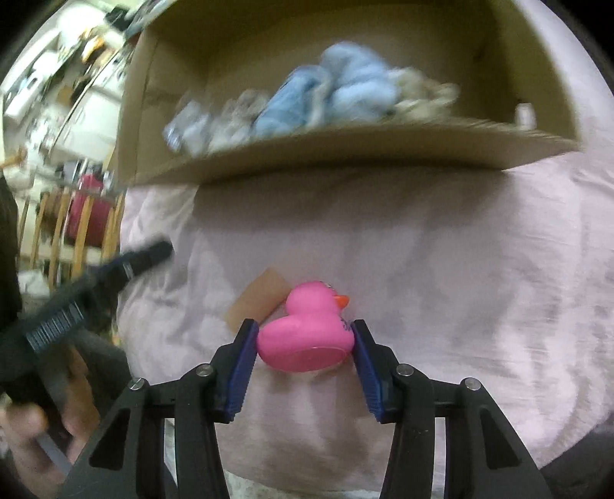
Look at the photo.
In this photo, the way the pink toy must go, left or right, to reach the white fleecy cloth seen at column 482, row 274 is right.
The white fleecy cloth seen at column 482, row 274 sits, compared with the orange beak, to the right in the photo.
